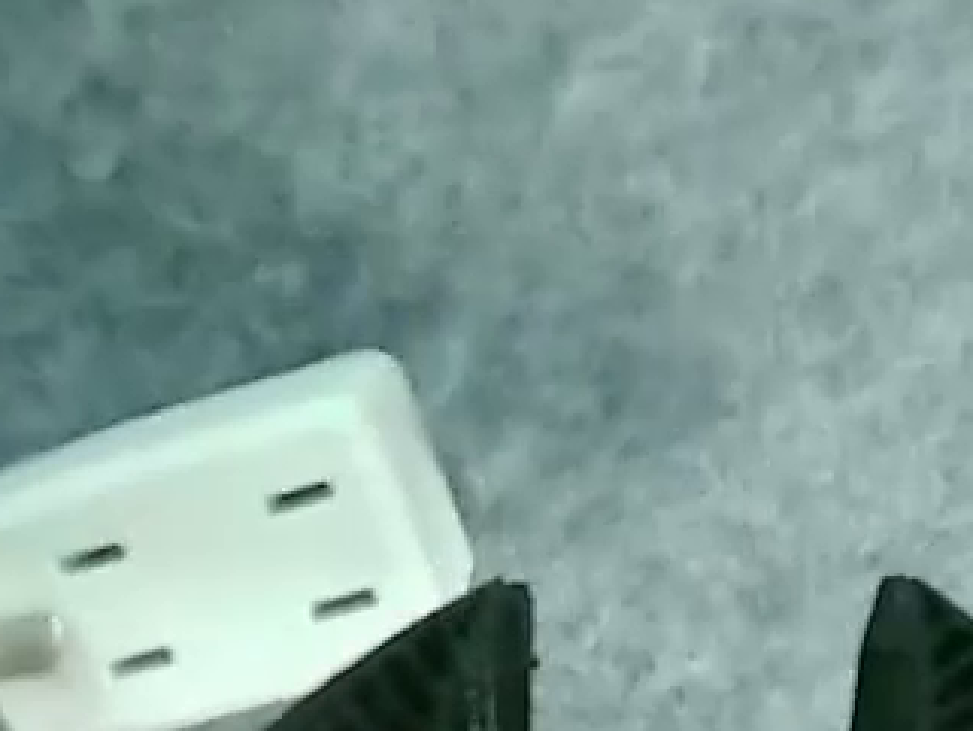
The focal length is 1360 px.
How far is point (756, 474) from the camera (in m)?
0.150
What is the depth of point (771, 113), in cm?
14.1
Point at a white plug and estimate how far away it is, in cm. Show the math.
Position in the image: (219, 547)
Endpoints: (44, 615), (444, 482)
Size in the image = sqrt((444 - 44)**2 + (615 - 482)**2) = 422 px
Physical size ~ 4.0 cm
Distance = focal length * physical size / size in the image = 1360 * 4.0 / 422 = 12.9 cm
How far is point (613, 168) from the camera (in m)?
0.142
